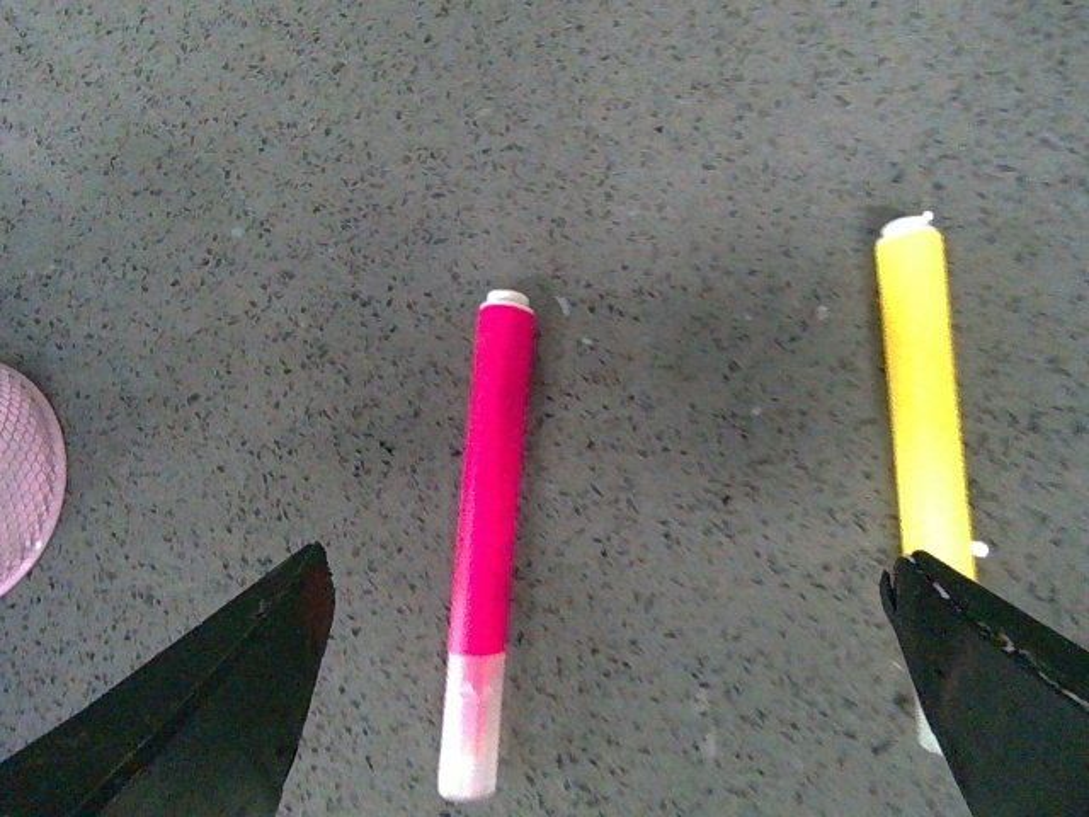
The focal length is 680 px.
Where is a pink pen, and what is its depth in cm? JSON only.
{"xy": [504, 322], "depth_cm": 17.9}
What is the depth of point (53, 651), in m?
0.20
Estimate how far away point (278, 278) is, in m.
0.21
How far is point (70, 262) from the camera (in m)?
0.22
